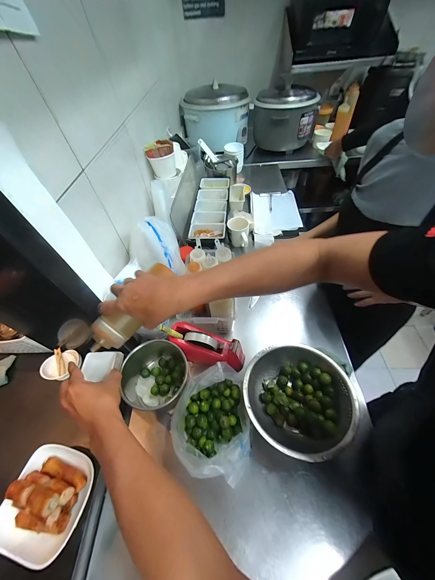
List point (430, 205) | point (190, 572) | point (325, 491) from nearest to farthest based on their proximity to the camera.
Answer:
point (190, 572) → point (430, 205) → point (325, 491)

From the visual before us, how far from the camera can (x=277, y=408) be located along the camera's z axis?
506 mm

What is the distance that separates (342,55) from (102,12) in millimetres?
1198

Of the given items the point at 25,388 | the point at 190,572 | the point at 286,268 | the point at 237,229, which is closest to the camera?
the point at 190,572

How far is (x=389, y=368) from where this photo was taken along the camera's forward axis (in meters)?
1.354

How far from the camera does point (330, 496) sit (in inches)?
17.26

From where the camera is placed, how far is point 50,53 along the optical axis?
1.521ft

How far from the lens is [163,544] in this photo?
0.232m

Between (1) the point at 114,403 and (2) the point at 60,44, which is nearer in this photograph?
(1) the point at 114,403

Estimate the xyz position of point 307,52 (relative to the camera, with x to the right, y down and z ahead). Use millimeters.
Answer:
(467, -1237, 1123)

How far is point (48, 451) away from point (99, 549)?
0.246 m

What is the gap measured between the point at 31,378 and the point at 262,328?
699 mm

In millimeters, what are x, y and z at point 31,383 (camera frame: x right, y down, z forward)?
(-530, 267, 616)

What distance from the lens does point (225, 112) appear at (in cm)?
126.2

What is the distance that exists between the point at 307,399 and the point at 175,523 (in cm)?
36.9

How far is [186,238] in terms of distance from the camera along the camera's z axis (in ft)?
2.681

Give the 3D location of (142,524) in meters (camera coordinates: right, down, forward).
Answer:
(-0.085, 0.266, 0.245)

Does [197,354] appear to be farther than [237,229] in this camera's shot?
No

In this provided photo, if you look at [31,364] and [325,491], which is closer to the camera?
[325,491]

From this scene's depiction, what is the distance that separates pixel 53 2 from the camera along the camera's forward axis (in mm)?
434

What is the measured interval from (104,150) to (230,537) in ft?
3.202

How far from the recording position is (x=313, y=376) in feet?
1.753

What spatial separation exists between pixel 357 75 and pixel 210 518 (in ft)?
6.568
